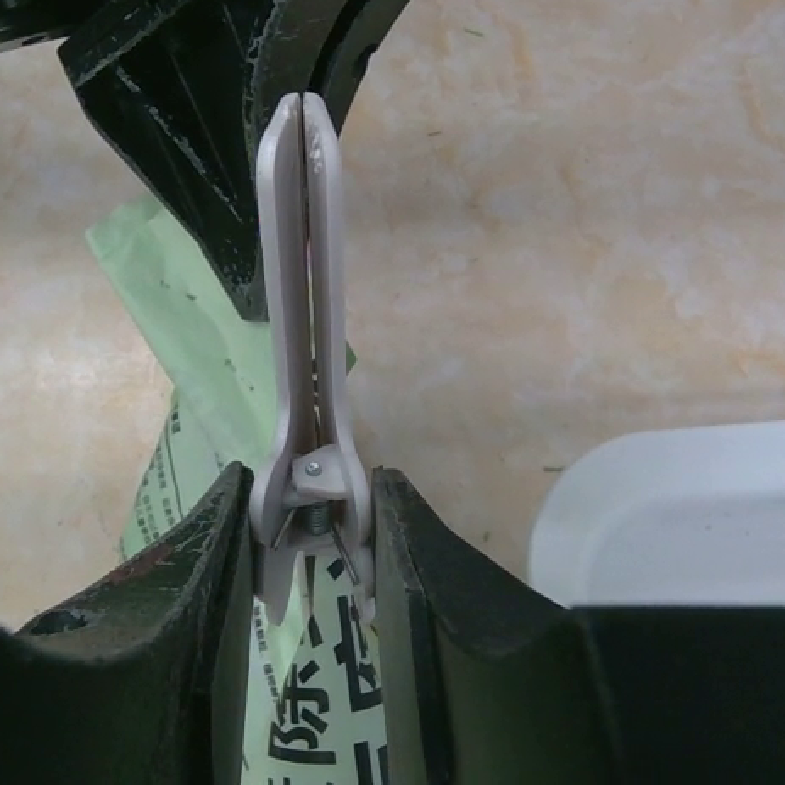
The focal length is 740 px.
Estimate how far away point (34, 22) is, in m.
0.167
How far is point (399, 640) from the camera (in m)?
0.093
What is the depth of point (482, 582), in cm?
8.9
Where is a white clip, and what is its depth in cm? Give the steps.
Position in the image: (309, 506)
Opposite edges: (294, 93), (312, 551)
Apparent size = sqrt((312 - 294)**2 + (551 - 93)**2) = 458 px
Real size ~ 8.0 cm
Depth = focal length * real size / apparent size = 740 * 8.0 / 458 = 12.9 cm
